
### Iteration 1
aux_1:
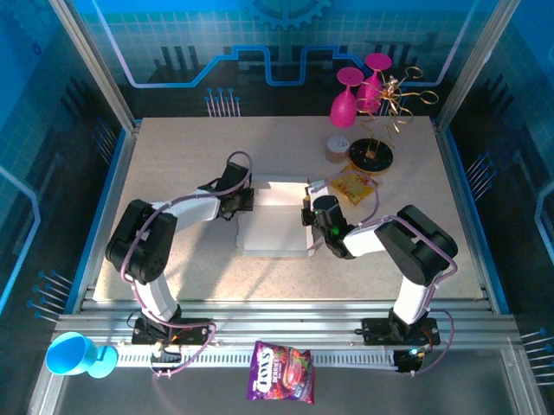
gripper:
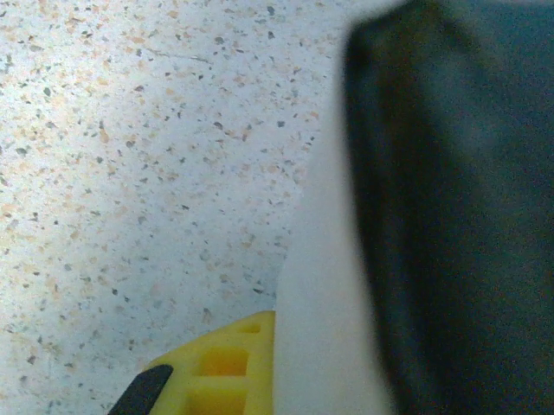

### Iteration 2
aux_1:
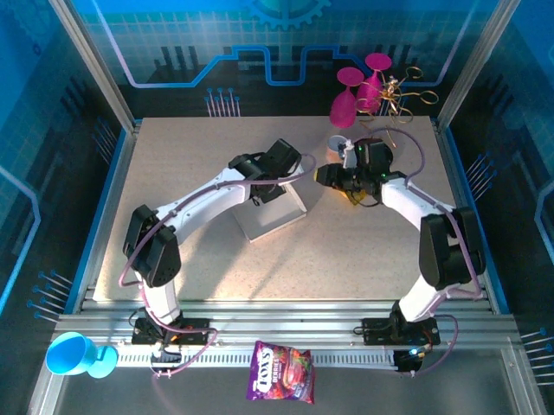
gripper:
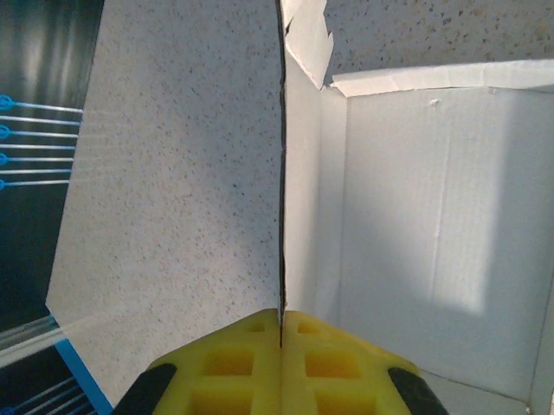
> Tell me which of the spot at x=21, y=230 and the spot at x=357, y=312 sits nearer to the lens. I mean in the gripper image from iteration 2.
spot at x=357, y=312
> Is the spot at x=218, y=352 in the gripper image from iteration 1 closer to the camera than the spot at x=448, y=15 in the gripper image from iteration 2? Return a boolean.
true
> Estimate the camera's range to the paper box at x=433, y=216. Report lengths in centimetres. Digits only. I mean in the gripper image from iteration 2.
21.5
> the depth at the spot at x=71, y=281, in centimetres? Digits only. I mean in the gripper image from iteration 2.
52.6
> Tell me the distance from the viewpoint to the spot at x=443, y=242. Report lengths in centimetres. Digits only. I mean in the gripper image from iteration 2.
21.5
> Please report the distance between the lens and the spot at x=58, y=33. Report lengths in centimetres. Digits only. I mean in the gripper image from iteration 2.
37.1
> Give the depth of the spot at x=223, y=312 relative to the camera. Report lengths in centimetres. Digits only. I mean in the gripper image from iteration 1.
12.9
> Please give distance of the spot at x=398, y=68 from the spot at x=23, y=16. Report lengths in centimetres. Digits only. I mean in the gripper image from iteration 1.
16.1
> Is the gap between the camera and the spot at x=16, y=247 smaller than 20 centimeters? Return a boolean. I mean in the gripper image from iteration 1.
true
